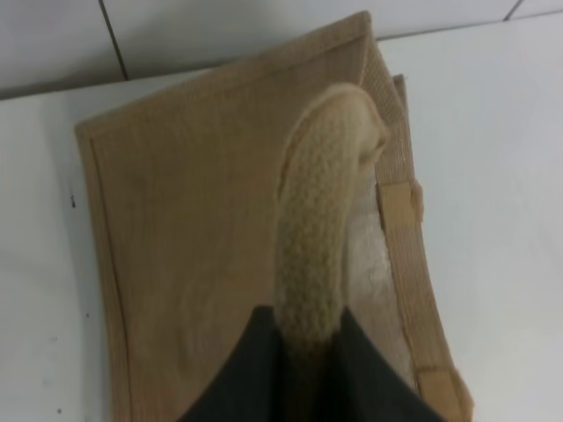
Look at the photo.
Prompt: Find the depth of the spot at <310, 348>. Write numbers in words.
Response: Nine centimetres.

Prompt: Range to the spot at <98, 74>? Write numbers in words.
Response: Fifty-one centimetres.

Prompt: Distance from the spot at <129, 111> to the spot at <480, 278>? Write numbers in words.
Response: Thirty-four centimetres.

Prompt: Estimate how far from the lens the spot at <129, 111> is. Write numbers in words.
Response: Forty-six centimetres.

Prompt: Estimate depth: the spot at <125, 107>. Write numbers in words.
Response: Forty-six centimetres.

Prompt: Depth reading at the spot at <139, 65>? Write numbers in words.
Response: Fifty centimetres.

Prompt: How far apart, point to point, are the spot at <139, 65> and the spot at <310, 348>? Write numbers in words.
Response: Forty-six centimetres.

Prompt: Report the depth value at the spot at <524, 109>. Write numbers in words.
Response: Fifty-two centimetres.

